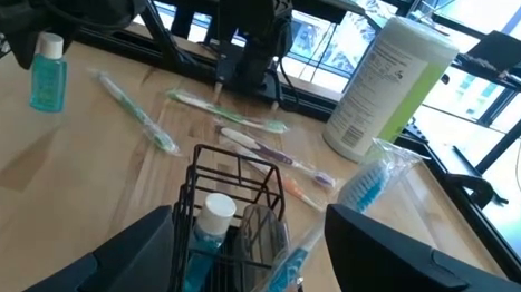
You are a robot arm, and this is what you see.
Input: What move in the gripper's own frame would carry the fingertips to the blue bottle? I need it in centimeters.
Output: You'd move 2.2 centimeters left, 9.0 centimeters down and 12.3 centimeters forward.
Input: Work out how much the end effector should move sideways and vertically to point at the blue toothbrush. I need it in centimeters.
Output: Translate 2.1 centimeters right and 8.7 centimeters down.
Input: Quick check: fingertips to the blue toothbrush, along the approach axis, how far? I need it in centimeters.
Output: 7.7 centimeters or so.
